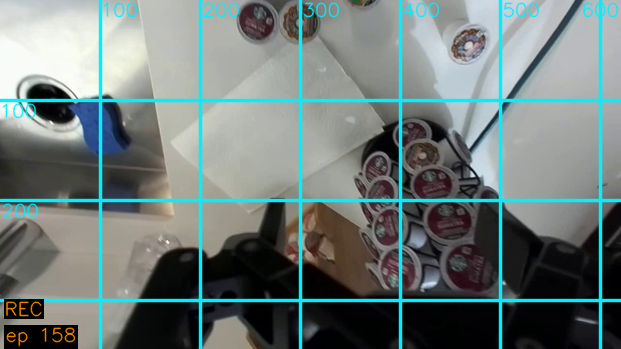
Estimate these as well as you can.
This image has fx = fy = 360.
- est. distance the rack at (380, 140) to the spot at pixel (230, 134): 228 millimetres
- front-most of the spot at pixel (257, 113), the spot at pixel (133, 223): the spot at pixel (257, 113)
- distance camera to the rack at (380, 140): 535 millimetres
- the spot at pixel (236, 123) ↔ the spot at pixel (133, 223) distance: 298 millimetres
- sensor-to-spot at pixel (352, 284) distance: 534 millimetres
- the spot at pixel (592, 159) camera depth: 579 millimetres
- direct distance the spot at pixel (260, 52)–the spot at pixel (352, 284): 359 millimetres
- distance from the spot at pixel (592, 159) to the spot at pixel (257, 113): 541 millimetres
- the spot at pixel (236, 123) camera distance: 533 millimetres
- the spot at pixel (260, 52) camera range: 475 millimetres
